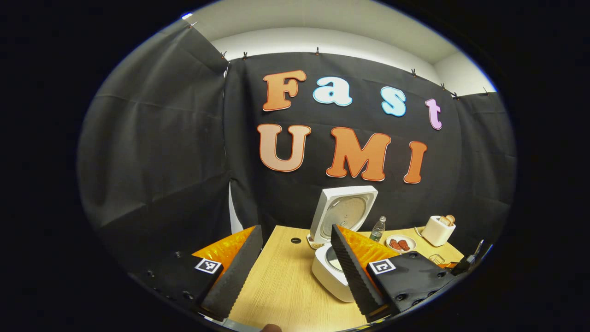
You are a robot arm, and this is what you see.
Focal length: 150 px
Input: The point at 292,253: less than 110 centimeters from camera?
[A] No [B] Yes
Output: B
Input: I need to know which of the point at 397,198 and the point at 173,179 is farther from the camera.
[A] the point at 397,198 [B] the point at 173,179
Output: A
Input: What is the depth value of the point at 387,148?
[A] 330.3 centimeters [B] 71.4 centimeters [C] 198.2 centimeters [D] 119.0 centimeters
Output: B
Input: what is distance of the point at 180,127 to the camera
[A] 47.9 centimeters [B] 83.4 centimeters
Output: A
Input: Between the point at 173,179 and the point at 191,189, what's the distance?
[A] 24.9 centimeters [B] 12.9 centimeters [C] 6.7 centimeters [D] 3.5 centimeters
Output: B
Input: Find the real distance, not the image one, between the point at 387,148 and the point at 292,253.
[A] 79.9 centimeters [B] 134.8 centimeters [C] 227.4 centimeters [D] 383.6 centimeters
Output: A
